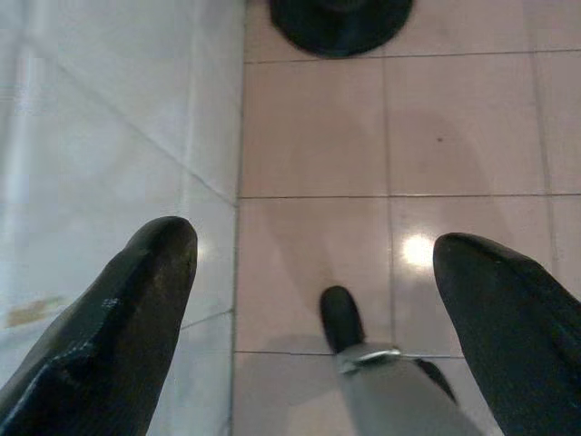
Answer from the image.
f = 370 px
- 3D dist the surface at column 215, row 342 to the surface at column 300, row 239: 23.2 cm
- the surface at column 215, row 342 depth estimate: 61.4 cm
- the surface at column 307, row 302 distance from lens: 68.0 cm
